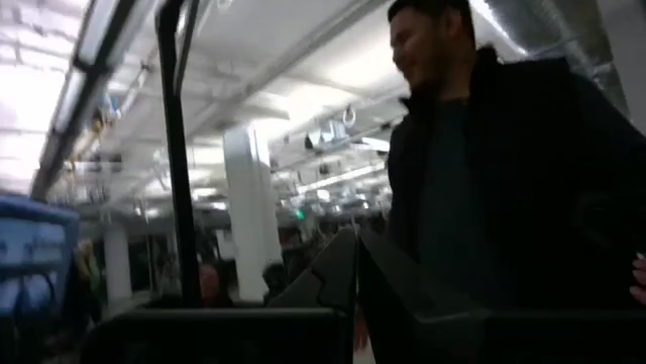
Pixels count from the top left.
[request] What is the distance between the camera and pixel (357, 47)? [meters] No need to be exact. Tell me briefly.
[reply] 3.3 metres.
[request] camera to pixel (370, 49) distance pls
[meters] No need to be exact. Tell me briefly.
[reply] Looks like 3.4 metres.
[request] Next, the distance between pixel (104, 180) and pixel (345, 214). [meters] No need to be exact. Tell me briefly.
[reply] About 3.3 metres.
